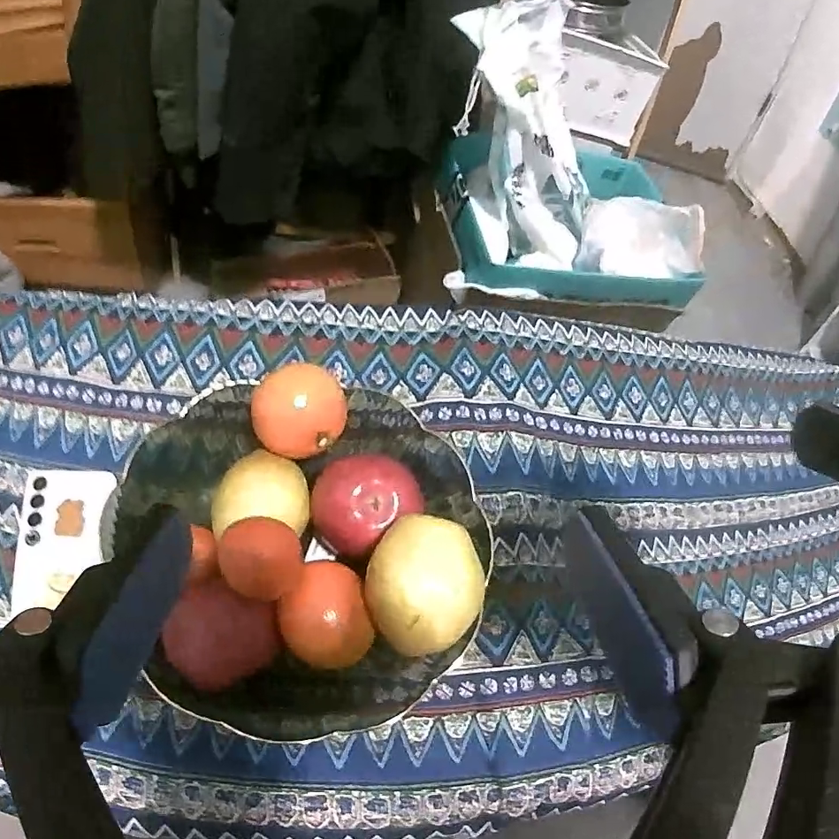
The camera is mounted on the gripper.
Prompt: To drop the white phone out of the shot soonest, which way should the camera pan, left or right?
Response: right

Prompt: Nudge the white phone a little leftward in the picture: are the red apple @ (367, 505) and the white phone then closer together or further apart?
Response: further apart

